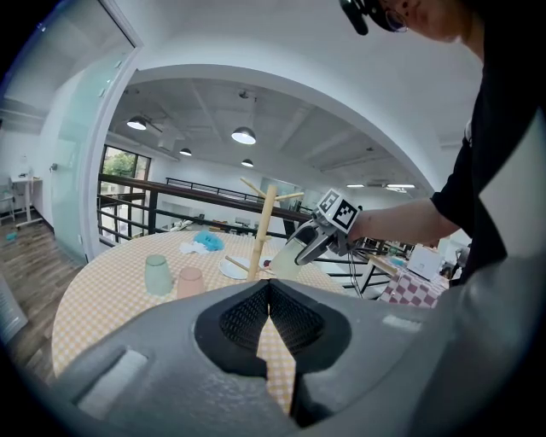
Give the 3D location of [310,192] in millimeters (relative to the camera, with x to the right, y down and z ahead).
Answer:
(2172, -1287, 6627)

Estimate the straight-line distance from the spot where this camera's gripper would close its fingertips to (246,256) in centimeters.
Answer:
55.3

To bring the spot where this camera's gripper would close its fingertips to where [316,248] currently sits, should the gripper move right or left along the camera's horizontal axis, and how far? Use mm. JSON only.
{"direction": "right", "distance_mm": 100}

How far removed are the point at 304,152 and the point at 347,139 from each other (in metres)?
2.305

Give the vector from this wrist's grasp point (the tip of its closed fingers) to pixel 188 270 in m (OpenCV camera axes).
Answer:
(-0.210, 0.082, 0.167)

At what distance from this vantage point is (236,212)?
6.226 metres

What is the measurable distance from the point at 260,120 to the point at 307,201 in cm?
442.4

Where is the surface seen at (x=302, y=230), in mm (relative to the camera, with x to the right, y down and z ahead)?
(97, 42, 368)

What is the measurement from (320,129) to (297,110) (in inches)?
39.44

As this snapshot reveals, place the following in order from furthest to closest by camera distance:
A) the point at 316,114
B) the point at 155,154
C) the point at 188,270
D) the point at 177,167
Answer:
the point at 177,167 → the point at 155,154 → the point at 316,114 → the point at 188,270

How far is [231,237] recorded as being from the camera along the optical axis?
0.821 m

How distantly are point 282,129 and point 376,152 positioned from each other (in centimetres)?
334.2

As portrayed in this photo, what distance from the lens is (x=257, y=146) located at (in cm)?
573.9

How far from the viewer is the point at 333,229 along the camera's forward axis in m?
0.274

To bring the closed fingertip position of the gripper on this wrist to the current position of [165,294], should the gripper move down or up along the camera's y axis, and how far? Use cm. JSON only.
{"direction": "down", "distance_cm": 16.4}

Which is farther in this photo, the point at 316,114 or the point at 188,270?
the point at 316,114

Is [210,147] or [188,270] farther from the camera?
[210,147]

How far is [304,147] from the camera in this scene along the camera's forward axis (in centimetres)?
505.2

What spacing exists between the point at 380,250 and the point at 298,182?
18.813ft

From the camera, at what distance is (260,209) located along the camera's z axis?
104.7 centimetres

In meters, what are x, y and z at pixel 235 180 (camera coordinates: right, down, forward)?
(-1.721, -1.818, 6.248)

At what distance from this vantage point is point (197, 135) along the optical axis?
15.184 feet

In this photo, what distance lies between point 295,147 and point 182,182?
576.7 cm

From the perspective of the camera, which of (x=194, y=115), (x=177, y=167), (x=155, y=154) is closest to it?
(x=194, y=115)

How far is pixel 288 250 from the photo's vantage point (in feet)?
1.092

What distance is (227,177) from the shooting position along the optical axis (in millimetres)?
6132

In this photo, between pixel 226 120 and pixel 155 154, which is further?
pixel 155 154
